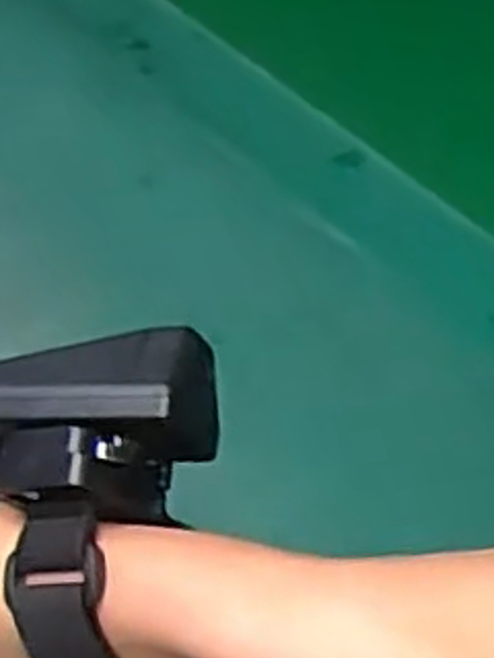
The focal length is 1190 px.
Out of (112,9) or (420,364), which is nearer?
(420,364)

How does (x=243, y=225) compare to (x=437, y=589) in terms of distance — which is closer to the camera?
(x=437, y=589)

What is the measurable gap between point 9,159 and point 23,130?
0.015 metres

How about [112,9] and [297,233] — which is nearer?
[297,233]

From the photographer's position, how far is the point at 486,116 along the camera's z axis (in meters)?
0.707

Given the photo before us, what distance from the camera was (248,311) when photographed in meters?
0.466

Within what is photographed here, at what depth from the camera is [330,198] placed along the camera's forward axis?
0.486 m

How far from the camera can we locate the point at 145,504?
0.303 meters

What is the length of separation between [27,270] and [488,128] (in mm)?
346

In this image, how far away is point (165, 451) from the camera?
0.995ft

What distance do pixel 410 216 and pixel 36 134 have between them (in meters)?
0.160

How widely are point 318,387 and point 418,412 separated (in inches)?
1.51

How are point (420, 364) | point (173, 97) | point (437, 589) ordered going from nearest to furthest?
1. point (437, 589)
2. point (420, 364)
3. point (173, 97)

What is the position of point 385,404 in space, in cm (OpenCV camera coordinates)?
(5.2, 2.8, 45.9)

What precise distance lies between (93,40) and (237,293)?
14.0 cm

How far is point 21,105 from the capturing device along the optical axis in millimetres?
506

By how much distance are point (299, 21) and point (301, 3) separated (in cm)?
1.7

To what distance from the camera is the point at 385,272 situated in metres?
0.472

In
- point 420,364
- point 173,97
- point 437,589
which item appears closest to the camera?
point 437,589

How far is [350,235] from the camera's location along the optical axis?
1.576 feet

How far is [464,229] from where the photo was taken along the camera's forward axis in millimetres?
476

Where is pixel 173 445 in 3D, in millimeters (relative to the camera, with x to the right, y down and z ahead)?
(-18, 29, 301)

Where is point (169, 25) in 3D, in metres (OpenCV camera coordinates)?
(-0.034, -0.135, 0.523)
